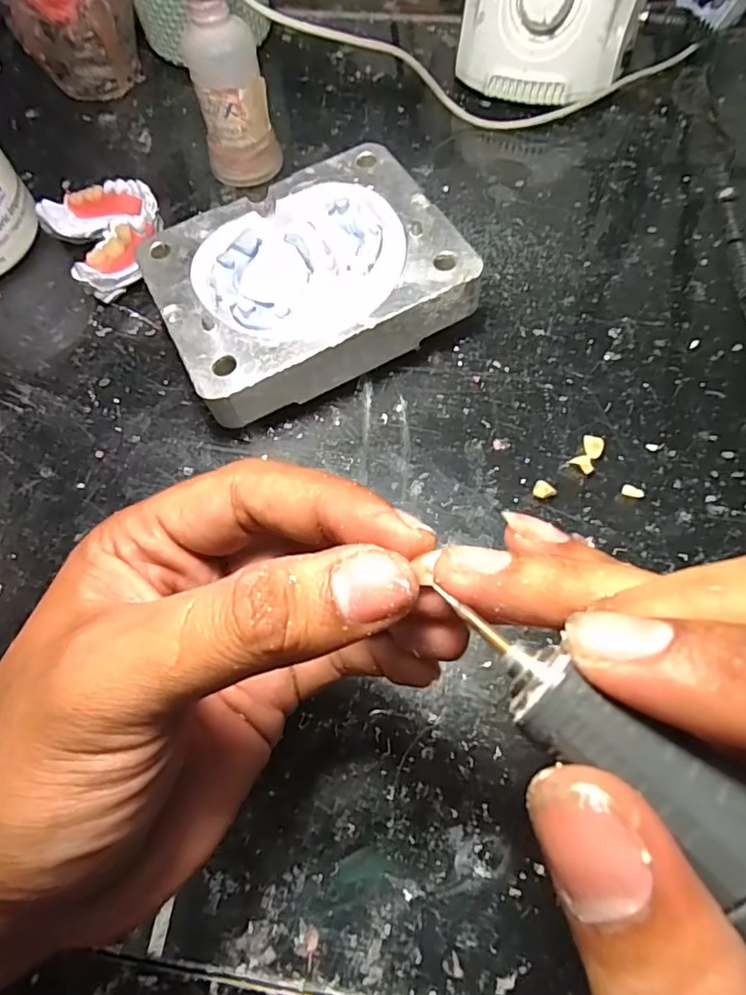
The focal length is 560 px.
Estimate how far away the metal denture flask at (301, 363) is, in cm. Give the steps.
Endpoints: (177, 353), (456, 228)
Actual size ≈ 15.1 cm
Size in pixels = sqrt((456 - 177)^2 + (353 - 228)^2) = 306 px
Depth = focal length * actual size / size in pixels = 560 * 15.1 / 306 = 27.6 cm
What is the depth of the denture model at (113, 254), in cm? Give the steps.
Endpoints: (42, 199), (108, 304)
Actual size ≈ 6.7 cm
Size in pixels = sqrt((108 - 42)^2 + (304 - 199)^2) = 124 px
Depth = focal length * actual size / size in pixels = 560 * 6.7 / 124 = 30.3 cm
